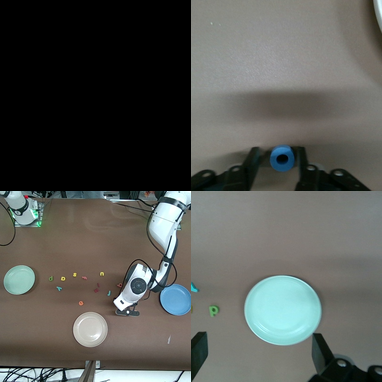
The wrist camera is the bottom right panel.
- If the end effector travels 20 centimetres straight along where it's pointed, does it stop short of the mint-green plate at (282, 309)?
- yes
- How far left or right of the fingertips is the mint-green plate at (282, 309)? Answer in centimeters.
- right by 4.0 centimetres
